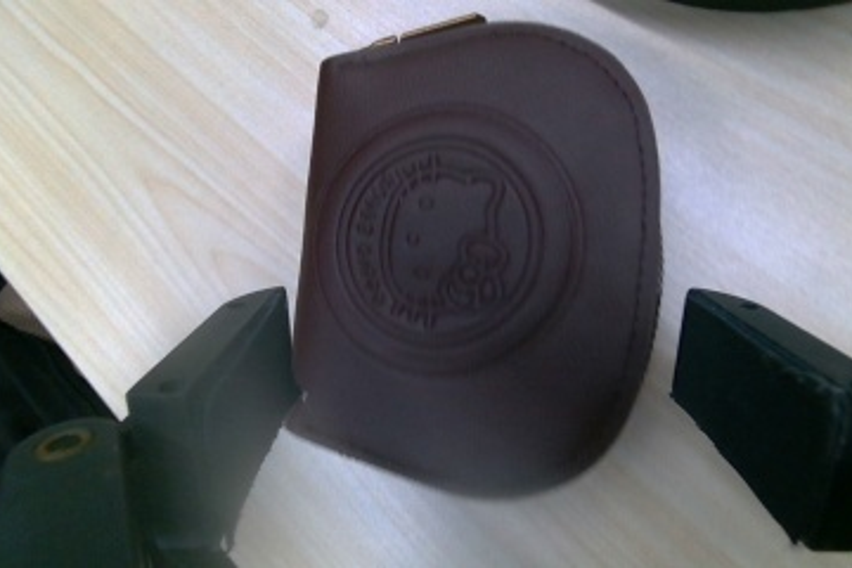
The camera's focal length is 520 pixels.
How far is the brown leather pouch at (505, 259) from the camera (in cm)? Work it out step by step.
Real size ≈ 8.2 cm
Endpoints: (305, 241), (659, 273)
Apparent size = √((659 - 305)² + (273 - 241)²) = 355 px
Depth = focal length · real size / apparent size = 520 · 8.2 / 355 = 12.0 cm
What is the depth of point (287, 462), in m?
0.159
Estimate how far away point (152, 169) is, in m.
0.177
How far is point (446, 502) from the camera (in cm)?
14.3
